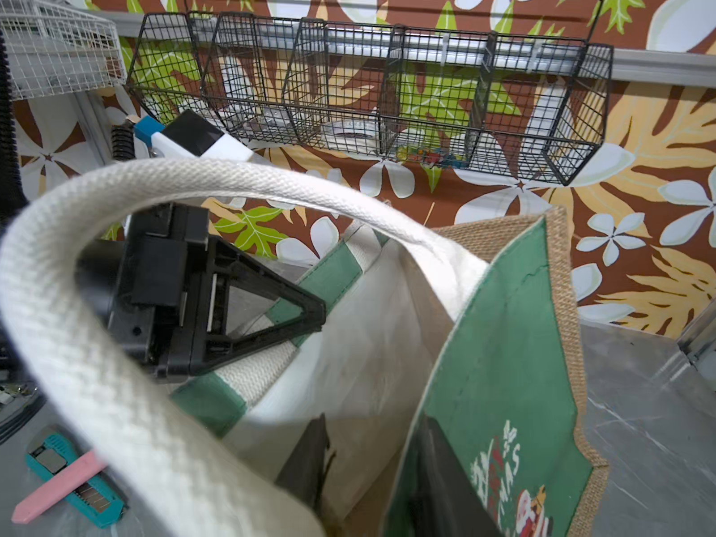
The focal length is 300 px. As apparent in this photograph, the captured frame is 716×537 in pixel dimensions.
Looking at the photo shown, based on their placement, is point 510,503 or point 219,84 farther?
point 219,84

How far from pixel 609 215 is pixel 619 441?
12.41 inches

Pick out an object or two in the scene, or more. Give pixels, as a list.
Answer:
- white handle [100, 372]
- open pouch [494, 349]

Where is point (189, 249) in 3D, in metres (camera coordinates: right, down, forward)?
(-0.076, -0.008, 0.138)

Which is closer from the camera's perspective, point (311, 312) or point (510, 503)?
point (510, 503)

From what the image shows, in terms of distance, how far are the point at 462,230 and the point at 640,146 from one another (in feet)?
1.467

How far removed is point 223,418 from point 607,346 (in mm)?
627

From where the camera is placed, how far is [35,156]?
0.550 metres

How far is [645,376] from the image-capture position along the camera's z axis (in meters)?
0.476

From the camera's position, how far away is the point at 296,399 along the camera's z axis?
18.3cm

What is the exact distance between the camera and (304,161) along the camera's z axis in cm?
57.0

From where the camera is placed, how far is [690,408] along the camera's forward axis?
434mm

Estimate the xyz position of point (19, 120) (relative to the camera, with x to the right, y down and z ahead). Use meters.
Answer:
(-0.574, -0.234, 0.520)

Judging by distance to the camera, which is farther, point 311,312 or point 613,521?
point 613,521

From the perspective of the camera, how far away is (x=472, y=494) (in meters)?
0.064

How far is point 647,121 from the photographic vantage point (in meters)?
0.406

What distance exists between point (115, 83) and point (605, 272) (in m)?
0.892

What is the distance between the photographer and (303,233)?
0.658m
